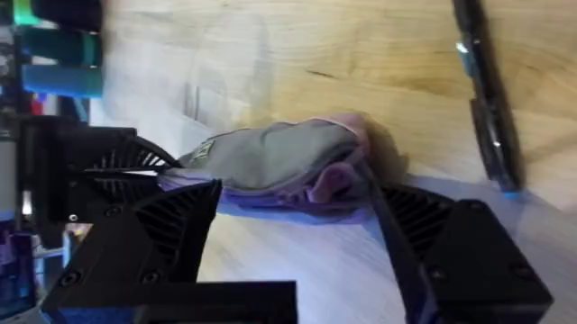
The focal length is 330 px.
pixel (87, 213) camera depth	29.2cm
pixel (419, 130) distance from pixel (125, 147)	24.7cm
closer: pixel (419, 130) or pixel (56, 300)	Pixel (56, 300)
pixel (33, 263) depth	167.8cm
